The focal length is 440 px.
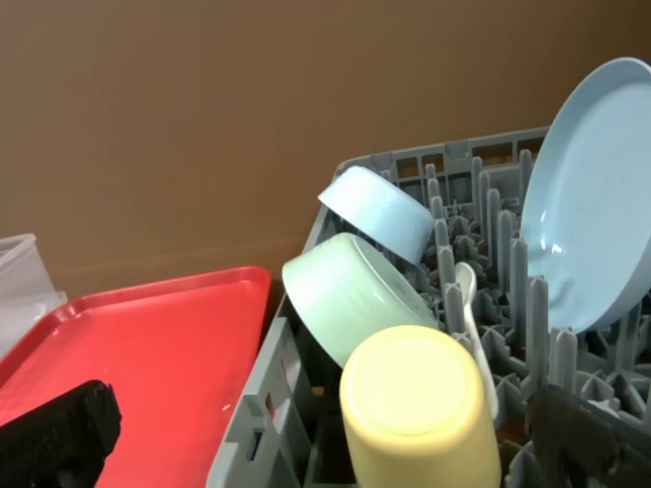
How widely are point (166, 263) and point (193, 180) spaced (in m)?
0.13

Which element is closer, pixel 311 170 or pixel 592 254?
pixel 592 254

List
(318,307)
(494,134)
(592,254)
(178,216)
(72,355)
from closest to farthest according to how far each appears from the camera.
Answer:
(318,307), (592,254), (72,355), (494,134), (178,216)

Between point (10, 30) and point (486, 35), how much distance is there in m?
0.59

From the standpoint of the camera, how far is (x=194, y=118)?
0.58 metres

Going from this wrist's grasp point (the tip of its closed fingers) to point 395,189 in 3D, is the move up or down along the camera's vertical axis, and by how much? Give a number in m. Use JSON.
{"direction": "up", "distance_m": 0.082}

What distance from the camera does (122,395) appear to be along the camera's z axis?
395 mm

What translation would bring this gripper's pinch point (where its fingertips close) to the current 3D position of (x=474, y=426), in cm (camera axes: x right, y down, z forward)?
(5.5, 3.1, 6.4)

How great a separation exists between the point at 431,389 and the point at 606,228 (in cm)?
21.4

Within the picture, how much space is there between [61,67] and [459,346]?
622 mm

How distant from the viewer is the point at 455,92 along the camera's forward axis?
0.53 metres

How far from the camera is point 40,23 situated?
1.793ft

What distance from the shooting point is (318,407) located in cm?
30.7

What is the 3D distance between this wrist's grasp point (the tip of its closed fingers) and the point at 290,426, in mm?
180

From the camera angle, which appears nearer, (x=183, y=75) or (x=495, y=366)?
(x=495, y=366)

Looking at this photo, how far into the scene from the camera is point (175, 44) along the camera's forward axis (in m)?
0.54

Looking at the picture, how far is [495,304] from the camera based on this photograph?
0.38m

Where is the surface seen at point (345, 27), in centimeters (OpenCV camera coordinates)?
(2.3, -25.3, 51.2)

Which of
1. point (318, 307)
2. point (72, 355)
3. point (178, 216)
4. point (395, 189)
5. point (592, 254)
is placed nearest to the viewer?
point (318, 307)

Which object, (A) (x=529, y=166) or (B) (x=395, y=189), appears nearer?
(B) (x=395, y=189)

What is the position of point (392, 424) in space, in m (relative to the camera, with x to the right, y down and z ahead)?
(0.024, 0.066, 0.160)

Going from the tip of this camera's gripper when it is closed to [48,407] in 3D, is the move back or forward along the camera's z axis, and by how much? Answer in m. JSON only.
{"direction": "back", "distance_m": 0.019}

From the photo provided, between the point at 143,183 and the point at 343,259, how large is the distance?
0.47 m

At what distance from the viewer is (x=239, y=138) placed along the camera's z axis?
0.59 meters

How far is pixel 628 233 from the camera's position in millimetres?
273

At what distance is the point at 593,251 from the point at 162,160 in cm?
53.2

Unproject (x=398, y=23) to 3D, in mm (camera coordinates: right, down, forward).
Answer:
(84, -254, 505)
